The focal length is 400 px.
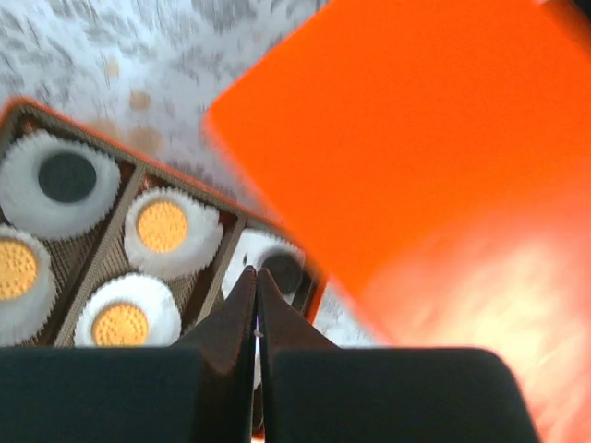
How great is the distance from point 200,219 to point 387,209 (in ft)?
0.74

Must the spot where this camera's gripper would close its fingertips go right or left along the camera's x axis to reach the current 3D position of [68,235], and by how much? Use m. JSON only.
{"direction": "left", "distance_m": 0.181}

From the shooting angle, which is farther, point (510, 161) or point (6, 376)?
point (510, 161)

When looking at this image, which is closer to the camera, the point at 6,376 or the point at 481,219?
the point at 6,376

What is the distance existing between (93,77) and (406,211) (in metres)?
0.30

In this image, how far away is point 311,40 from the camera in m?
0.22

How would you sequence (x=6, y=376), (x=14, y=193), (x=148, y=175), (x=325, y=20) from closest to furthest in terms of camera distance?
(x=6, y=376) → (x=325, y=20) → (x=14, y=193) → (x=148, y=175)

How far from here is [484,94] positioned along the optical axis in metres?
0.23

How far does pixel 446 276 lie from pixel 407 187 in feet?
0.18

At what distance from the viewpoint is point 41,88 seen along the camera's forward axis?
0.33 meters

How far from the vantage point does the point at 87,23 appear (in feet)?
1.14

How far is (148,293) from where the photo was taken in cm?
36.4

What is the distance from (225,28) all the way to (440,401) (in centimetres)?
45.2

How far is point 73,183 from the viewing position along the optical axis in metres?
0.33

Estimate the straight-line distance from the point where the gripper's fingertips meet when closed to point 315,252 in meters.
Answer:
0.08

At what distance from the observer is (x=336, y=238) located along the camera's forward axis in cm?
22.6

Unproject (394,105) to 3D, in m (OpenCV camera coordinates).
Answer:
(0.054, -0.064, 0.225)

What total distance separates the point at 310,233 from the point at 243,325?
0.14 metres

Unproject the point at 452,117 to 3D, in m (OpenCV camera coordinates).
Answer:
(0.086, -0.057, 0.226)

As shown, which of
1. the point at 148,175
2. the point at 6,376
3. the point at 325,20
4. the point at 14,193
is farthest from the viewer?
the point at 148,175

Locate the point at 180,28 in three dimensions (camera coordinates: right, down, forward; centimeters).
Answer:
(-11.6, -19.5, 39.2)

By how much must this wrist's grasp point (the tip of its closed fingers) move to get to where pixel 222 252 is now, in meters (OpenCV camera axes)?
(-0.063, 0.012, 0.262)

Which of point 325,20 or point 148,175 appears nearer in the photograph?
point 325,20

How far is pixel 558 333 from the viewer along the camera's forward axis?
0.766 feet

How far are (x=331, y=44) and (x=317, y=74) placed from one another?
0.70 inches

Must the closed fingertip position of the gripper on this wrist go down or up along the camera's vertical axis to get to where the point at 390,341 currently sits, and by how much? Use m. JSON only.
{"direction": "down", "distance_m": 0.047}

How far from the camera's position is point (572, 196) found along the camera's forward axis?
0.23 m
